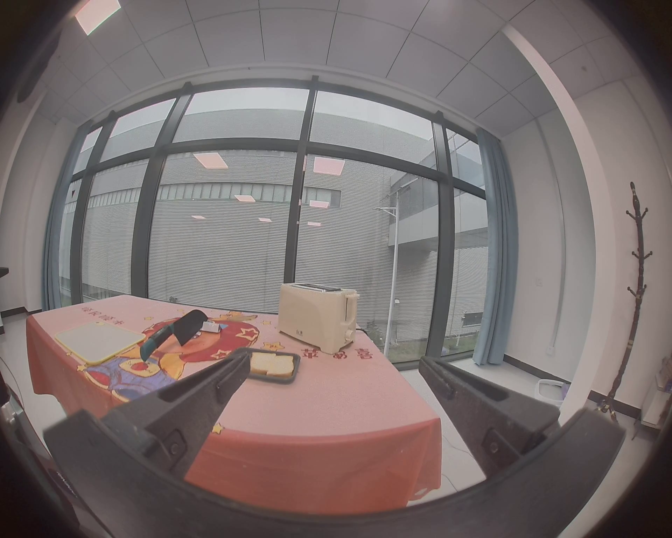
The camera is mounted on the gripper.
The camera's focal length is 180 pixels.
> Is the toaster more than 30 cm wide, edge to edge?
no
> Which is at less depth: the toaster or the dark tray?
the dark tray
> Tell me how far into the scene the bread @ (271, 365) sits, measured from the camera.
34.8 cm
